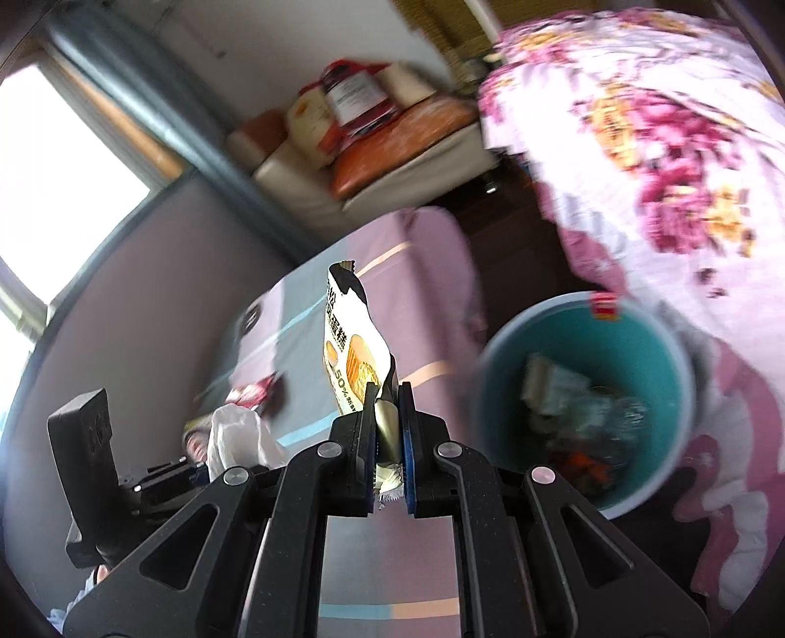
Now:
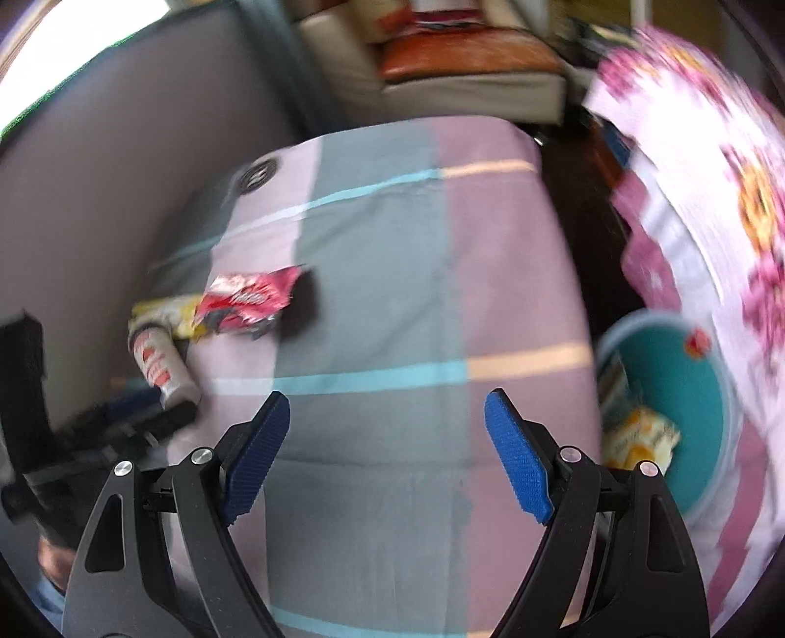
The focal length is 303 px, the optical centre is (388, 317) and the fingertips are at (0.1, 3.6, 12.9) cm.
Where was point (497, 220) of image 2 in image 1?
[378, 300]
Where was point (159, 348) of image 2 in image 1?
[203, 441]
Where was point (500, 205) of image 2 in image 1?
[380, 289]
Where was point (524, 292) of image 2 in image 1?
[390, 345]
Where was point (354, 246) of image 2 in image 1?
[302, 351]
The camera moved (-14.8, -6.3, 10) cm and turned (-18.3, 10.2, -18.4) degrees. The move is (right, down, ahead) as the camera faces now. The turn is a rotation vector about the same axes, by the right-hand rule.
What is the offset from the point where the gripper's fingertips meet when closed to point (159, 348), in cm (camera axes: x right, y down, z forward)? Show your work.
Same point in image 1: (203, 441)
Lens distortion: too large to triangulate
Depth by eye: about 24.0 cm
Right of the camera: about -23.0 cm
Down from the camera: about 3.1 cm
Offset = (right, down, depth) - fingertips = (-23.0, 3.1, 24.0) - (0.1, 3.6, 12.9) = (-23.1, -0.5, 11.1) cm
Between the fingers? no
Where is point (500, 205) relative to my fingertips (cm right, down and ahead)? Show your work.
Same point in image 1: (380, 289)
Lens distortion: too large to triangulate
Depth by eye: about 25.1 cm
Right of the camera: about 10.3 cm
Down from the camera: about -10.2 cm
Offset = (right, down, depth) - fingertips = (10.3, -10.2, 25.1) - (0.1, 3.6, 12.9) = (10.2, -13.8, 12.2) cm
Between the fingers? no
